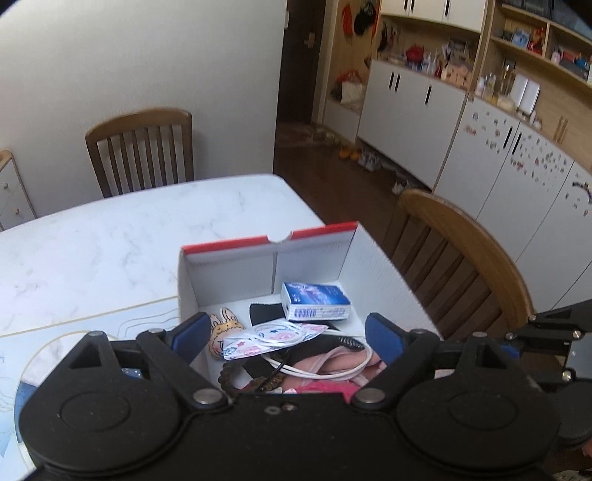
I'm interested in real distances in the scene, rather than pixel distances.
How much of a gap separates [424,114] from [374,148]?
76.2 cm

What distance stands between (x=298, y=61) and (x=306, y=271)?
2.912 m

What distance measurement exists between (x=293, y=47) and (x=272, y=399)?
10.208ft

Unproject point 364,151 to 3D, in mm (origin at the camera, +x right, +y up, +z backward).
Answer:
(699, 964, -2445)

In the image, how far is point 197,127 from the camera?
1.085 metres

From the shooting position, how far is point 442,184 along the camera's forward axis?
5.812 feet

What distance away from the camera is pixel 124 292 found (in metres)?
0.343

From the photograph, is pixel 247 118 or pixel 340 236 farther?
pixel 247 118

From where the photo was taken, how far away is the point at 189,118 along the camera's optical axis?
917mm

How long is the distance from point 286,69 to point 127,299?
2.900 metres

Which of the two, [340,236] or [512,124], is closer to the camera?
[340,236]

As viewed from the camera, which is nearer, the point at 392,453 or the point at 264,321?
the point at 392,453

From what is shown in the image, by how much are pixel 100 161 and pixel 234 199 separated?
31.55 inches

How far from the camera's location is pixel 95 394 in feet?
0.163

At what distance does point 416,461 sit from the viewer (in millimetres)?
38

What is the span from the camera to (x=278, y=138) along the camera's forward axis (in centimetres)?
264.4

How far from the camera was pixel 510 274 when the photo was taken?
0.413 meters

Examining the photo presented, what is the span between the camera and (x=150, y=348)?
79 millimetres

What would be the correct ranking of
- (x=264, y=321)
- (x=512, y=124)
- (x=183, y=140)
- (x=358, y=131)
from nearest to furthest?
(x=264, y=321), (x=183, y=140), (x=512, y=124), (x=358, y=131)

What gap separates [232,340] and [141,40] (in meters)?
1.128

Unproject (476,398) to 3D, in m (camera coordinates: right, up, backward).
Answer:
(0.047, -0.037, -0.050)

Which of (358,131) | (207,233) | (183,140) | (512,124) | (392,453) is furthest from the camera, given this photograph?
(358,131)

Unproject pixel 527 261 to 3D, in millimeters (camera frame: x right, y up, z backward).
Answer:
(1470, -56, -1247)
